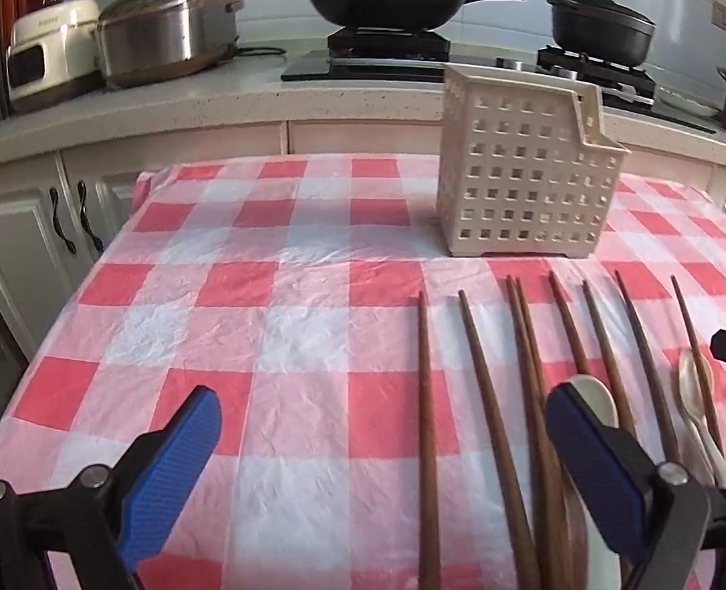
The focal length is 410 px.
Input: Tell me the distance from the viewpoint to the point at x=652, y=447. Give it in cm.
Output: about 18.3 centimetres
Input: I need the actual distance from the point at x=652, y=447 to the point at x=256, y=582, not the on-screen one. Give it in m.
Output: about 0.218 metres
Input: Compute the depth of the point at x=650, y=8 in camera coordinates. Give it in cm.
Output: about 77.9 centimetres
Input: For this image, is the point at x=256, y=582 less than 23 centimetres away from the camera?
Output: yes
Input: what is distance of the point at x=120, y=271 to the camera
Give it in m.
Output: about 0.313 metres
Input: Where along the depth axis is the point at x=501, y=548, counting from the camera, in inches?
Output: about 6.0 inches
